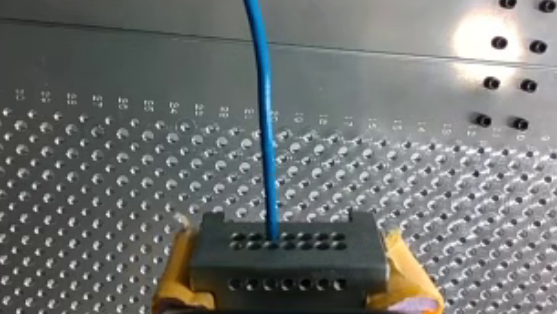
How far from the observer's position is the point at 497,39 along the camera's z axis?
0.42m

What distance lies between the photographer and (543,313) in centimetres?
49.2

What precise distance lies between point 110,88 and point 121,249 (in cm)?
13.9

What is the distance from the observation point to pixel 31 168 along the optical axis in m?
0.45

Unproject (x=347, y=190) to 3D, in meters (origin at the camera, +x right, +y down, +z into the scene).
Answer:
(0.058, 0.028, 0.459)

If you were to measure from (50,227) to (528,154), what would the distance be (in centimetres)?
40.3

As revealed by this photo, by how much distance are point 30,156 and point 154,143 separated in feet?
0.33

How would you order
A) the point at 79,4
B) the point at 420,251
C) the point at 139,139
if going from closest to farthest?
1. the point at 79,4
2. the point at 139,139
3. the point at 420,251

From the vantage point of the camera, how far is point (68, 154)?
448mm

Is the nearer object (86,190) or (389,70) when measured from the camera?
(389,70)

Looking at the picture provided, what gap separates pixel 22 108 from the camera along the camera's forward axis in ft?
1.44

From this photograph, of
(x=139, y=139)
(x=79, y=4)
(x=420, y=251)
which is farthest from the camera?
(x=420, y=251)

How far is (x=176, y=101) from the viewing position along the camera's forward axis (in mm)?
437

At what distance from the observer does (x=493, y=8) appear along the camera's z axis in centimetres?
41.9

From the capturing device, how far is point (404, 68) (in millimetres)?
431

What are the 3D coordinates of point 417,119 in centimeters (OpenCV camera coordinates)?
(11.1, -3.0, 44.2)

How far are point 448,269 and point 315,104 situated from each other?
18.9 cm

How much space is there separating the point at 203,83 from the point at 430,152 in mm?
191

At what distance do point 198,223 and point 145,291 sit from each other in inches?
3.24

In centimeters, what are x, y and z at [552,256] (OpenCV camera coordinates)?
(23.8, 8.6, 47.7)

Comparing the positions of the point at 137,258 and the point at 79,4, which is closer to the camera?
the point at 79,4

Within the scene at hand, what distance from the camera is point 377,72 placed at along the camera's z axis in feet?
1.42

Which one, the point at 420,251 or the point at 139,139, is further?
the point at 420,251
